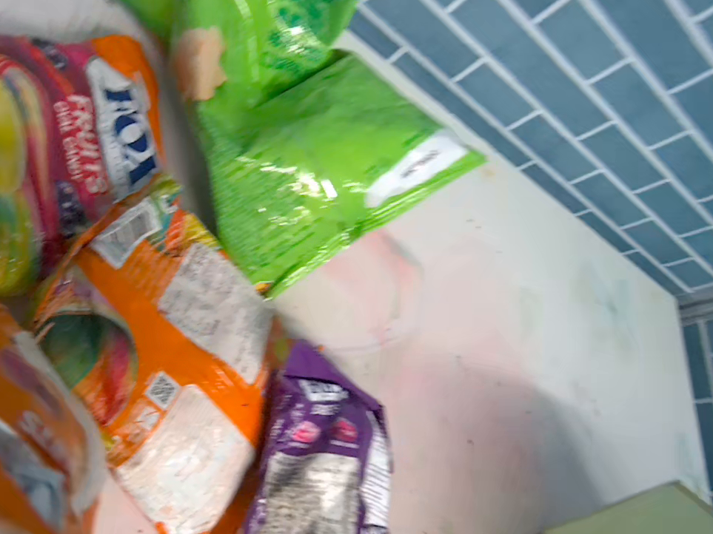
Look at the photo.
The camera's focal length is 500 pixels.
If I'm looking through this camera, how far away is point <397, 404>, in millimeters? approximately 362 mm
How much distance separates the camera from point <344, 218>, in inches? approximately 10.9 in
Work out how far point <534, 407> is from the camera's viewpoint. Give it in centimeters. approximately 48.7 cm
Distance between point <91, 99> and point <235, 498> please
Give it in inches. approximately 7.6 in
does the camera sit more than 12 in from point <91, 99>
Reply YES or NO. NO
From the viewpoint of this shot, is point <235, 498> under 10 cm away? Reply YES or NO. NO
